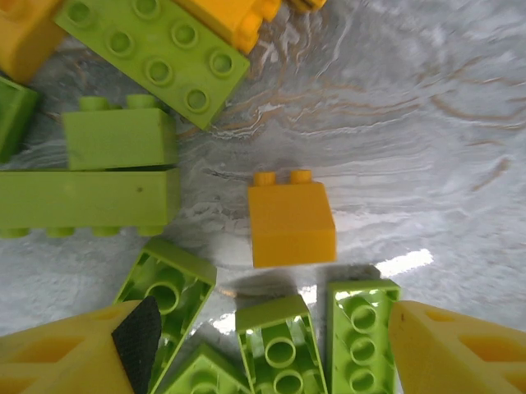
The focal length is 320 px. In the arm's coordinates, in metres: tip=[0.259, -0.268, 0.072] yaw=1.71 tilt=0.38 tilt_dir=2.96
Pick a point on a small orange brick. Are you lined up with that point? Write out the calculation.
Small orange brick: at (292, 224)
Going straight down, the gripper lands at: (256, 261)
Offset right in the picture ≈ 0.011 m
Offset up in the picture ≈ 0.023 m
Picture right, in the arm's axes = (cos(yaw), sin(yaw)) = (cos(1.71), sin(1.71)) = (-0.139, 0.990)
Picture up, in the arm's axes = (-sin(yaw), cos(yaw)) = (-0.990, -0.139)
Move = offset right × picture right + offset up × picture up = 0.011 × (-0.139, 0.990) + 0.023 × (-0.990, -0.139) = (-0.024, 0.008) m
Target = tip + move = (0.259, -0.268) + (-0.024, 0.008) = (0.235, -0.260) m
Length of the move = √((-0.024)² + 0.008²) = 0.025 m
Lined up (within 0.02 m)? 0.025 ≥ 0.02, so no
